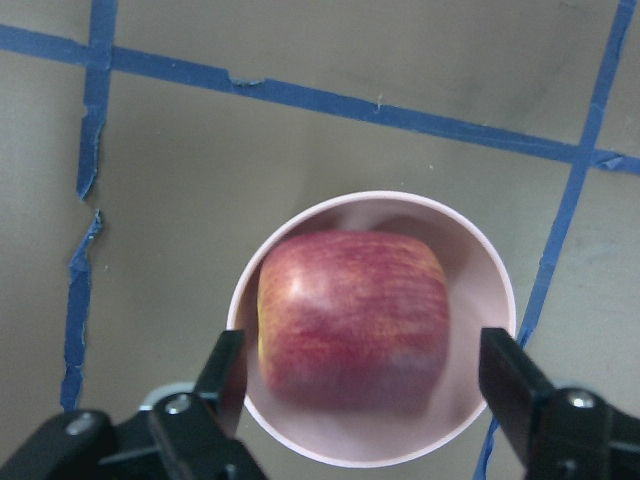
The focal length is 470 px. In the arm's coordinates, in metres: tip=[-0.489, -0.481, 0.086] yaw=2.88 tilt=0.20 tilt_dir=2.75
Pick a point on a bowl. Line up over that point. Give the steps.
Bowl: at (470, 281)
Going straight down, the gripper lands at: (355, 338)
Error right in the image: about 0.063 m
Error up in the image: about 0.005 m
Image right, in the arm's axes = (cos(yaw), sin(yaw)) = (cos(2.88), sin(2.88)) = (-0.966, 0.259)
Image up, in the arm's axes = (-sin(yaw), cos(yaw)) = (-0.259, -0.966)
Move = error right * image right + error up * image up = 0.063 * (-0.966, 0.259) + 0.005 * (-0.259, -0.966) = (-0.062, 0.011) m
Goal = tip + move = (-0.489, -0.481) + (-0.062, 0.011) = (-0.551, -0.470) m
Distance to move = sqrt((-0.062)^2 + 0.011^2) = 0.063 m
Lined up already (within 0.02 m)? 0.063 >= 0.02, so no
